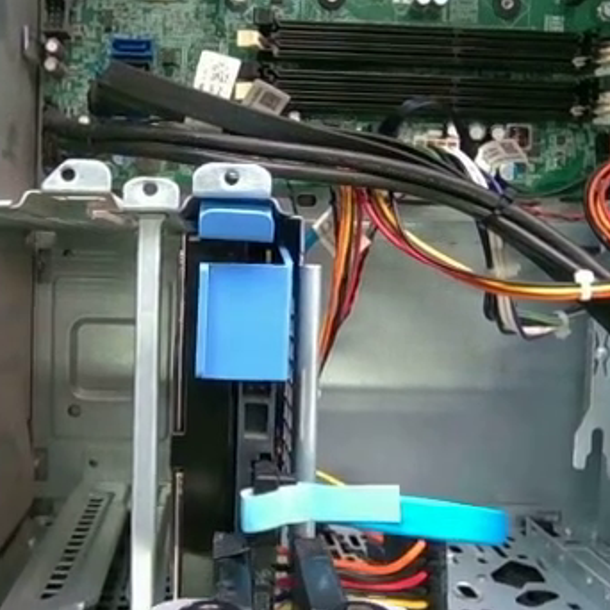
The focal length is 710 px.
object width the blue block at (243, 296)	0.8in
